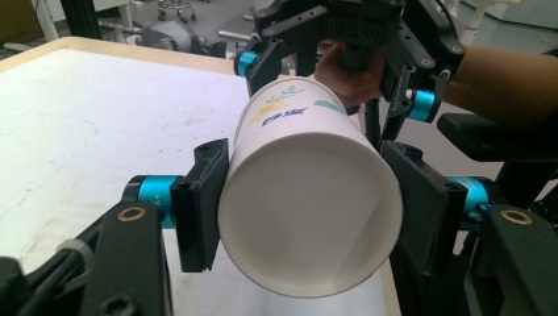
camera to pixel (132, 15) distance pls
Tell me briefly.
The distance from the camera to pixel (132, 15) is 2744 millimeters.

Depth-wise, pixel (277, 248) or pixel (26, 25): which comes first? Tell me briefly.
The nearer to the camera, of pixel (277, 248) and pixel (26, 25), is pixel (277, 248).

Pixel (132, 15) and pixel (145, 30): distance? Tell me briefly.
A string stretched from pixel (132, 15) to pixel (145, 30) would measure 1200 millimeters.

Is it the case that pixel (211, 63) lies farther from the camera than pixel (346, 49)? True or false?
true

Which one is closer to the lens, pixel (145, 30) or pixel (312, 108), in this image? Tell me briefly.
Checking pixel (145, 30) against pixel (312, 108), the one with less depth is pixel (312, 108).

